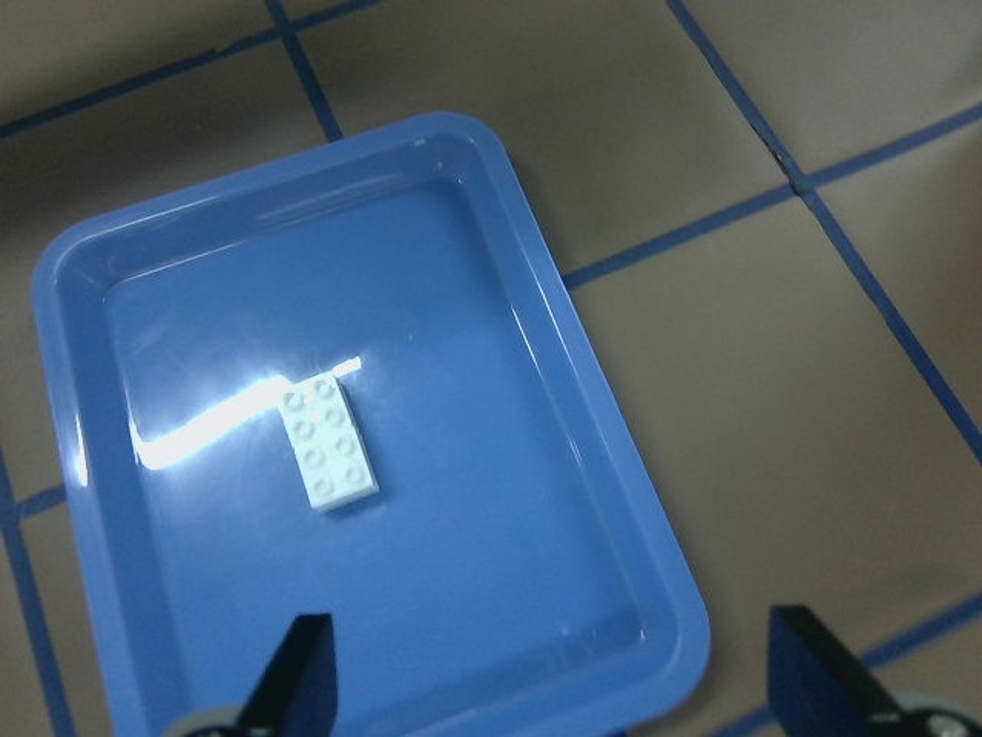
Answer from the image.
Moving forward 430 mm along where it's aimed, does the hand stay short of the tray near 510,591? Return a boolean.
false
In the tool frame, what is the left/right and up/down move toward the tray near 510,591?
It's 5 mm to the left and 74 mm down in the gripper's frame.
